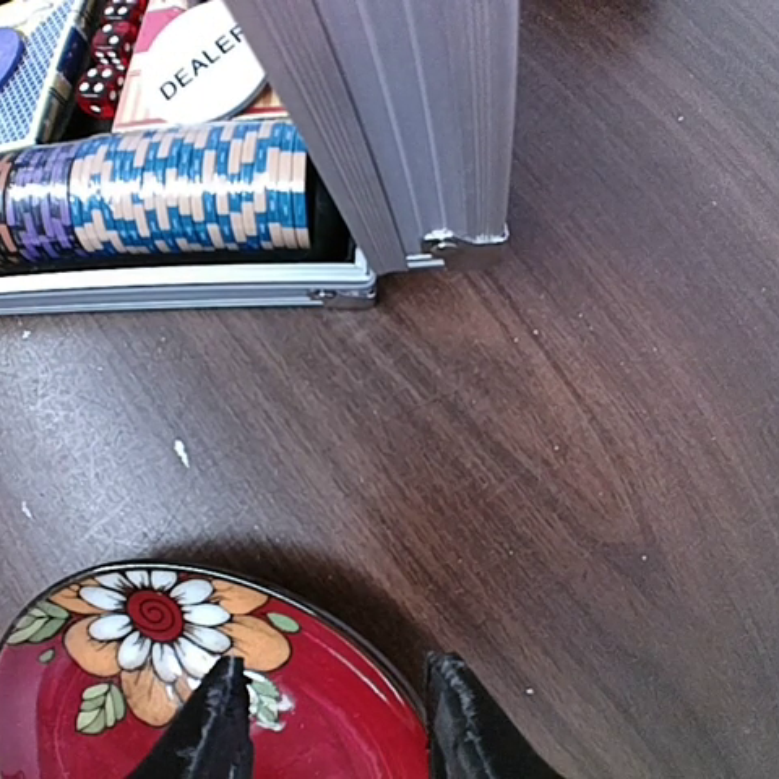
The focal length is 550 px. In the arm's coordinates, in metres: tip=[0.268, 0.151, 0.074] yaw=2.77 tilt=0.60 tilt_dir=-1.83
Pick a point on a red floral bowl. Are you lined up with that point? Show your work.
Red floral bowl: pixel (103, 658)
Spot straight below the gripper: (354, 607)
Offset right in the image ≈ -0.081 m
Offset up in the image ≈ -0.021 m
Image right, in the arm's axes = (cos(yaw), sin(yaw)) = (cos(2.77), sin(2.77)) = (-0.932, 0.363)
Image up, in the arm's axes = (-sin(yaw), cos(yaw)) = (-0.363, -0.932)
Move = offset right · image right + offset up · image up = -0.081 · (-0.932, 0.363) + (-0.021) · (-0.363, -0.932) = (0.083, -0.010) m
Goal = tip + move = (0.268, 0.151) + (0.083, -0.010) = (0.351, 0.141) m
Length of the move = √(0.083² + (-0.010)²) = 0.084 m
Lined up (within 0.02 m)? 0.084 ≥ 0.02, so no
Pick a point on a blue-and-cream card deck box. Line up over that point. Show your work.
Blue-and-cream card deck box: pixel (23, 114)
Spot straight below the gripper: (354, 607)
Offset right in the image ≈ -0.117 m
Offset up in the image ≈ 0.168 m
Image right, in the arm's axes = (cos(yaw), sin(yaw)) = (cos(2.77), sin(2.77)) = (-0.932, 0.363)
Image up, in the arm's axes = (-sin(yaw), cos(yaw)) = (-0.363, -0.932)
Move = offset right · image right + offset up · image up = -0.117 · (-0.932, 0.363) + 0.168 · (-0.363, -0.932) = (0.048, -0.199) m
Goal = tip + move = (0.268, 0.151) + (0.048, -0.199) = (0.316, -0.048) m
Length of the move = √(0.048² + (-0.199)²) = 0.205 m
Lined up before the move (within 0.02 m)? 0.205 ≥ 0.02, so no
